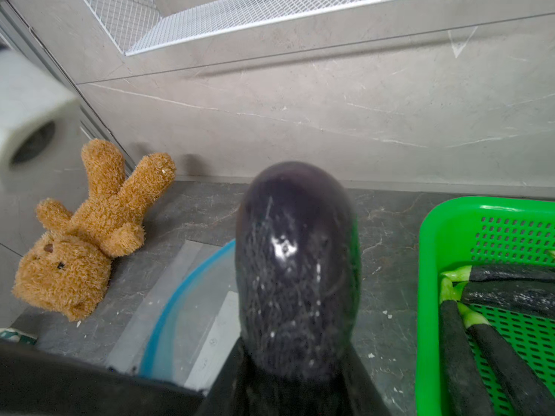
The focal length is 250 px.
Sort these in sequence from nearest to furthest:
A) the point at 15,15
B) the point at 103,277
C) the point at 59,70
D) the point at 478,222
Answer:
the point at 478,222 < the point at 103,277 < the point at 15,15 < the point at 59,70

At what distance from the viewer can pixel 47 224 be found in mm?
494

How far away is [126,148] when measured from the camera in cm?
68.7

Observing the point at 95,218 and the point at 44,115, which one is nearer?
the point at 44,115

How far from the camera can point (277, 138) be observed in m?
0.49

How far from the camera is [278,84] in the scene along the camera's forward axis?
41.8cm

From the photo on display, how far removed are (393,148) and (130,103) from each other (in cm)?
55.2

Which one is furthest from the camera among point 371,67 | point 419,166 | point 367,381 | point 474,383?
point 419,166

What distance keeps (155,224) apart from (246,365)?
0.54 meters

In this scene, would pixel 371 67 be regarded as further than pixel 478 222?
Yes

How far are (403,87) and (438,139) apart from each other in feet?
0.34

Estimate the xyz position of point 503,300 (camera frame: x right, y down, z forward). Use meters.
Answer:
(0.251, 0.096, 0.262)

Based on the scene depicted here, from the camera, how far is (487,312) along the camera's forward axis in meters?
0.28

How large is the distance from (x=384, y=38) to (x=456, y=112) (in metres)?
0.15

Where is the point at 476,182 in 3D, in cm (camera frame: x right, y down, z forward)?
(34.7, -4.2, 41.2)

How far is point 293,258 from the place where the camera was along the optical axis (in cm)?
6.4

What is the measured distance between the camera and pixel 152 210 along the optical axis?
1.913 feet

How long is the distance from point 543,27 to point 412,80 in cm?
13.6

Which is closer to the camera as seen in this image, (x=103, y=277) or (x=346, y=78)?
(x=346, y=78)

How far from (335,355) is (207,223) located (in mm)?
470

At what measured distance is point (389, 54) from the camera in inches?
12.98

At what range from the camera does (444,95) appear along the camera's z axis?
340 millimetres

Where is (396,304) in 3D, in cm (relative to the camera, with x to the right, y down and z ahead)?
(15.6, 11.8, 32.0)
